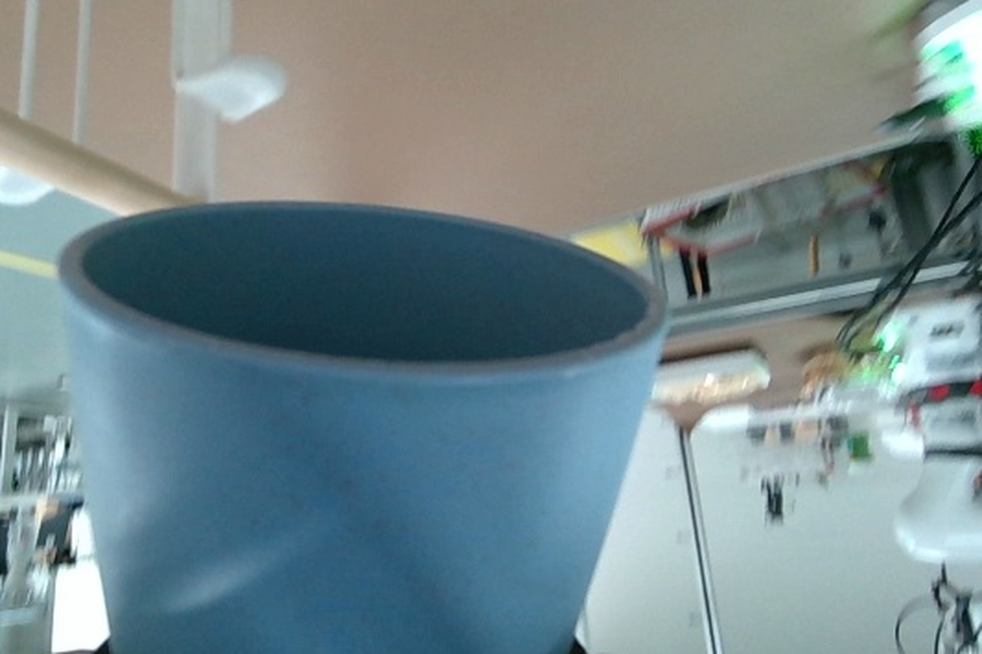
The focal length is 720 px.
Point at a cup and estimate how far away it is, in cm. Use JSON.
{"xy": [356, 487], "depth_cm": 7.9}
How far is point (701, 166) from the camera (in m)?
0.604
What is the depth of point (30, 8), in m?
0.354
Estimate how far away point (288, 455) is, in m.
0.078
